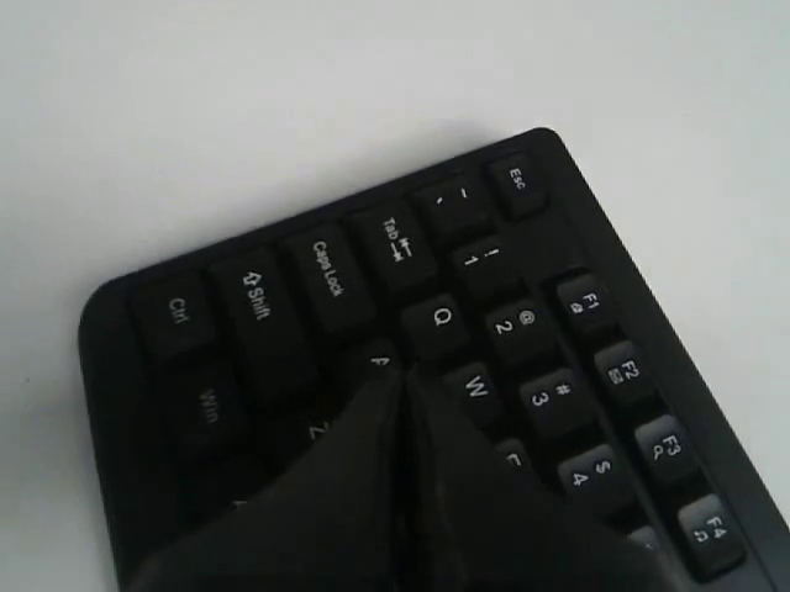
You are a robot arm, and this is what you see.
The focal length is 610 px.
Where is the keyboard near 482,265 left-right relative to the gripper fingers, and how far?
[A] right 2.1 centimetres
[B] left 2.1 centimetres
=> A
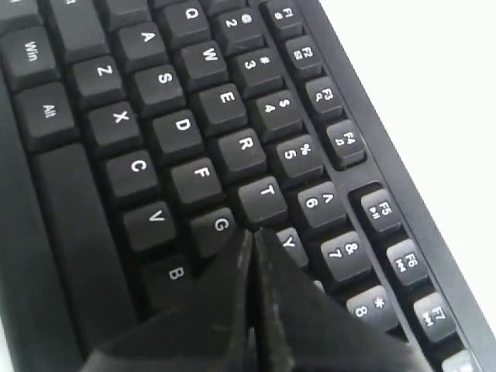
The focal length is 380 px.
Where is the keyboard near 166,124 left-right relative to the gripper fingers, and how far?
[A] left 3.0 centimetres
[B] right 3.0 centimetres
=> A
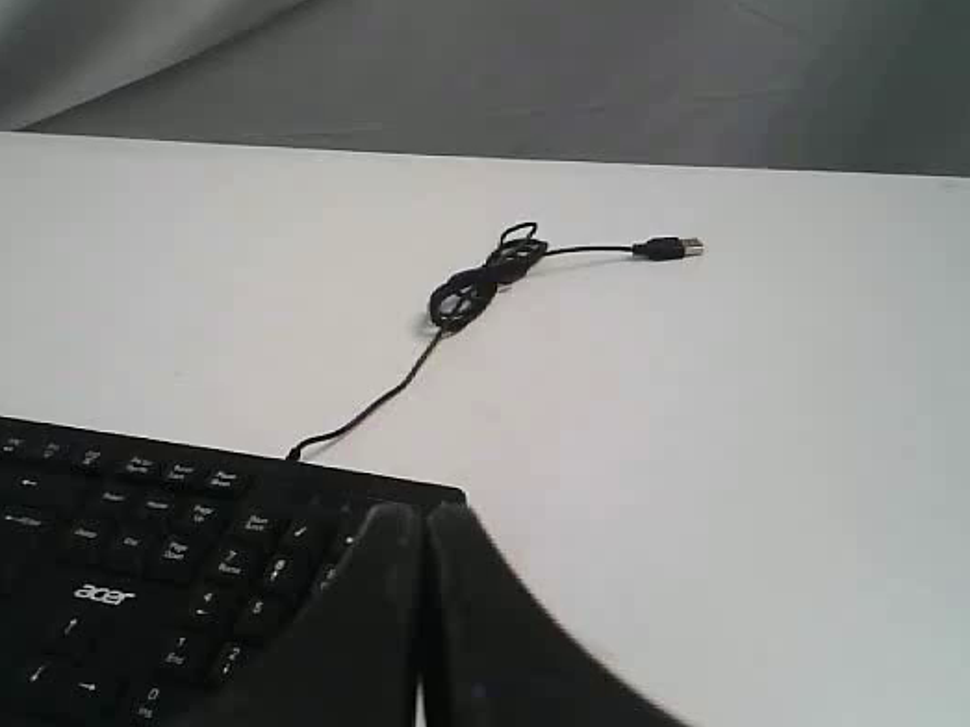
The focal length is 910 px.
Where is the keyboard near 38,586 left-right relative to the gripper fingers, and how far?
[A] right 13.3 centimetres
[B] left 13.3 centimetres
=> B
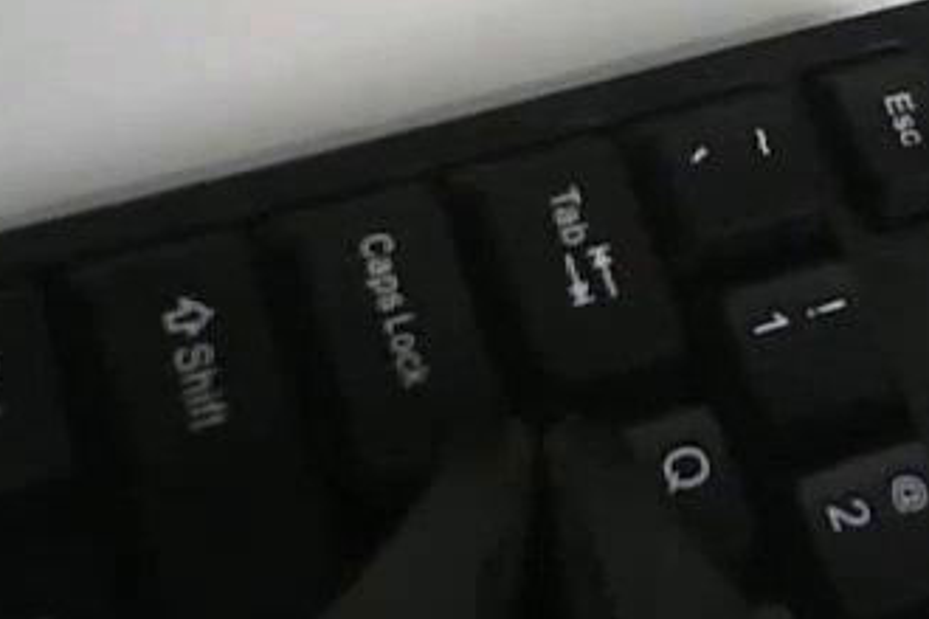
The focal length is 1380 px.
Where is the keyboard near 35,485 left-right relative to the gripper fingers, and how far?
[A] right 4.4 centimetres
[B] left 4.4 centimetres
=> B
